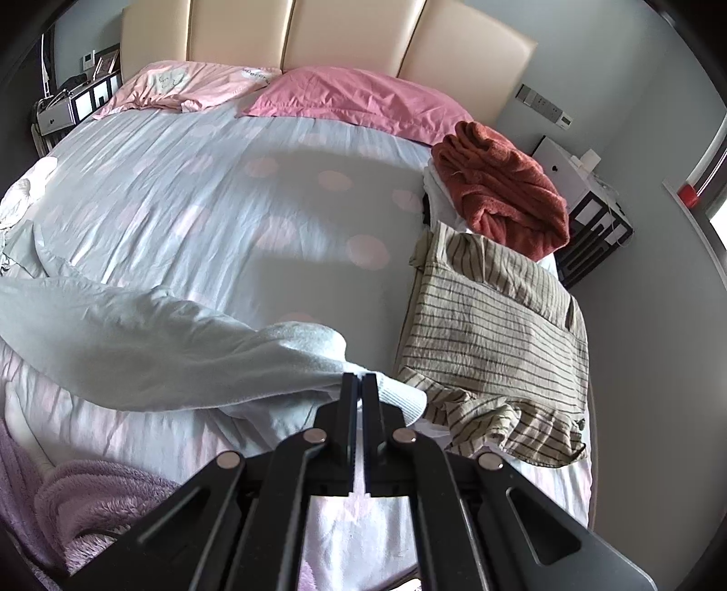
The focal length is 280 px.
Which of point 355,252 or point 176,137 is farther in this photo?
point 176,137

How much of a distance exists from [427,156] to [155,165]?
2.204ft

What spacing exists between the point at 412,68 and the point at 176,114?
79.9cm

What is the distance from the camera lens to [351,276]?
0.418m

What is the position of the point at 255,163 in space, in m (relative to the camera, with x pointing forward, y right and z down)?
(0.510, -0.214, -0.310)

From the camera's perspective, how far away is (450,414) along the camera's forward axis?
257 mm

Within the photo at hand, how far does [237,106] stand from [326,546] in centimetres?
102.3

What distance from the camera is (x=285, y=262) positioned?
0.405 metres

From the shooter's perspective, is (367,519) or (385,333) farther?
(385,333)

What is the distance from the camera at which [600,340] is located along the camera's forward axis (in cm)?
91.9

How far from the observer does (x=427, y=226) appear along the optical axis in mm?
509

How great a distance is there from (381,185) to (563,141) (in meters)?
1.166

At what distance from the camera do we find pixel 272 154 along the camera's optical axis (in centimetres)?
53.6

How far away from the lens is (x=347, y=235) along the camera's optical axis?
1.495 ft

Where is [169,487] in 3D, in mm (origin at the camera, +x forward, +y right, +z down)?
(218, -207, 190)

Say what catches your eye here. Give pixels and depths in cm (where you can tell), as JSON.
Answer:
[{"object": "bed", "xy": [190, 190], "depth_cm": 44.3}, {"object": "lilac fleece blanket", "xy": [87, 503]}, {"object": "rust-red towel", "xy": [503, 185], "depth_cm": 36.7}, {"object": "striped beige shirt", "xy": [496, 336], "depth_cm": 29.3}, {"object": "cream padded headboard", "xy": [319, 32]}]

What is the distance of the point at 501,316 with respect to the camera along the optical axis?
0.304 meters

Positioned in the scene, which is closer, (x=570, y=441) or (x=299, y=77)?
(x=570, y=441)
